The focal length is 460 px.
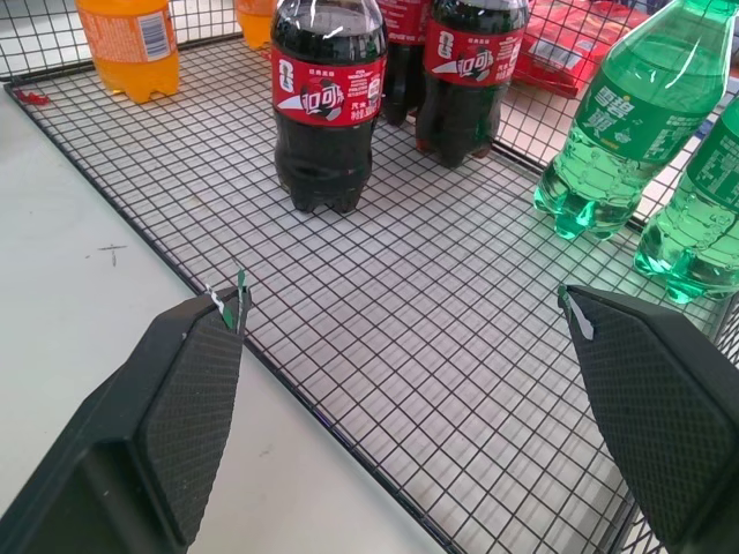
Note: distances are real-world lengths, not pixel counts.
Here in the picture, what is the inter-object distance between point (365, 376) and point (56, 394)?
0.137 metres

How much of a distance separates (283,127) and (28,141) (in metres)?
0.204

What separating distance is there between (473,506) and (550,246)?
0.182m

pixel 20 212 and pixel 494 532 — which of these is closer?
pixel 494 532

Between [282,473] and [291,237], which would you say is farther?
[291,237]

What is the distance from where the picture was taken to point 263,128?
1.187 feet

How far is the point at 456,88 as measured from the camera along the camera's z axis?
29.7 centimetres

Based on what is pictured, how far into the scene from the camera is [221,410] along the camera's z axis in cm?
8.4

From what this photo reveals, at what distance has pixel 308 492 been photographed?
18.1 centimetres

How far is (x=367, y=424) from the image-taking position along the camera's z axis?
20.4 cm

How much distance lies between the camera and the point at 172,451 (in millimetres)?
64

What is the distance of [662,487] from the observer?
2.69 inches

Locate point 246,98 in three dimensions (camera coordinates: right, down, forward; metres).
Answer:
(-0.102, -0.153, 0.390)

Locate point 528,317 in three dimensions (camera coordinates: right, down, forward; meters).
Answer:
(0.092, 0.024, 0.257)

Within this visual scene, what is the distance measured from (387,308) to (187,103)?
0.259 metres

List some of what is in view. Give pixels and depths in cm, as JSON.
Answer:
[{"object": "cola bottle", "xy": [326, 97], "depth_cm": 23.6}]

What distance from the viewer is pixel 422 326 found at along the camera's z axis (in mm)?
245

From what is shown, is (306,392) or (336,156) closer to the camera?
(306,392)
